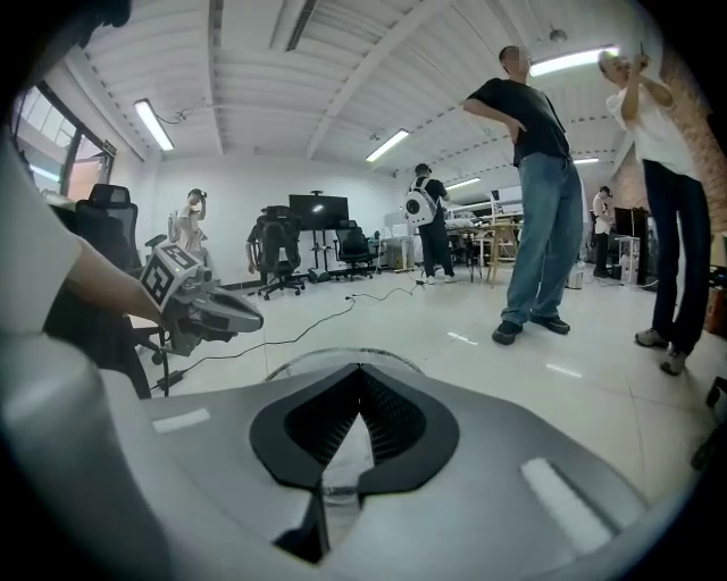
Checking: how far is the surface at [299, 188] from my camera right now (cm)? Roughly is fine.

332 centimeters

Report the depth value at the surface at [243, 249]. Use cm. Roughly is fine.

293 centimeters

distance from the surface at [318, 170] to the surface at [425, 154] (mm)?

2710 millimeters

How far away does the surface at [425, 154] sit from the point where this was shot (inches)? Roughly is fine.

143 inches

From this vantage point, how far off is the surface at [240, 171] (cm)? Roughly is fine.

264 centimeters

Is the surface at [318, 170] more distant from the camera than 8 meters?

no

